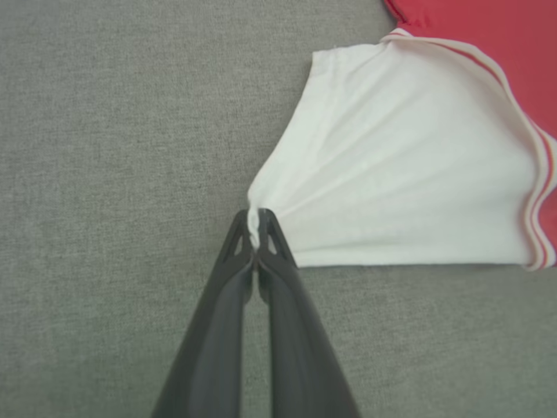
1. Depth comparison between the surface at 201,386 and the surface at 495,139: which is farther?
surface at 495,139
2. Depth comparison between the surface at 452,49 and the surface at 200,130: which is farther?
surface at 452,49
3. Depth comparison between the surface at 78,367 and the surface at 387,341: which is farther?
surface at 387,341
